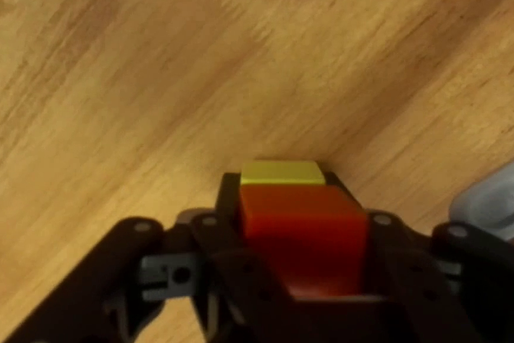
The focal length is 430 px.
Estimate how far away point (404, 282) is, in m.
0.094
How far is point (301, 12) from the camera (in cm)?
15.9
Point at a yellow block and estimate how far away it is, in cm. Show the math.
Pixel: (282, 172)
Edge pixels: (240, 173), (322, 172)
Size in the image = √((322 − 240)² + (173 − 172)²) = 82 px
Actual size ≈ 2.9 cm
Distance = focal length × actual size ÷ size in the image = 430 × 2.9 ÷ 82 = 15.2 cm
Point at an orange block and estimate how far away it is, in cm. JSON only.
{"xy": [304, 237], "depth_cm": 12.3}
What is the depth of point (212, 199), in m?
0.178
